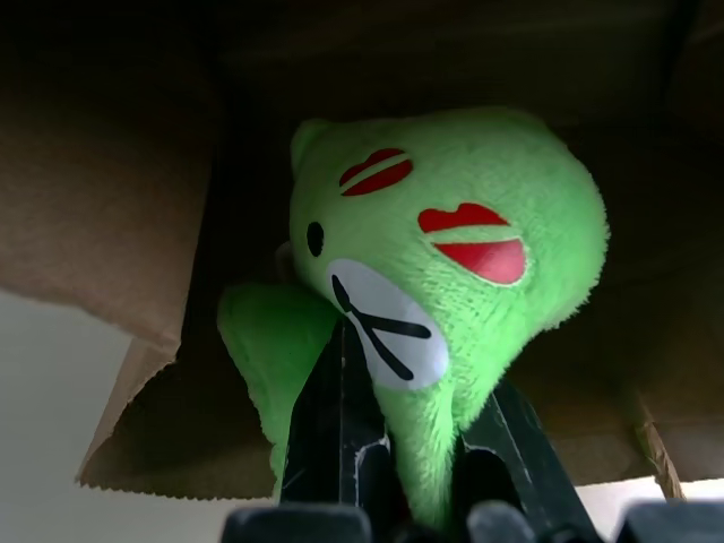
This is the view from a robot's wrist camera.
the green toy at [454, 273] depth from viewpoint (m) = 0.07
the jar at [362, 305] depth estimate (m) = Not in this picture
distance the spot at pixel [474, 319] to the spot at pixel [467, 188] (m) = 0.02
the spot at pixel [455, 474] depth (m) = 0.06
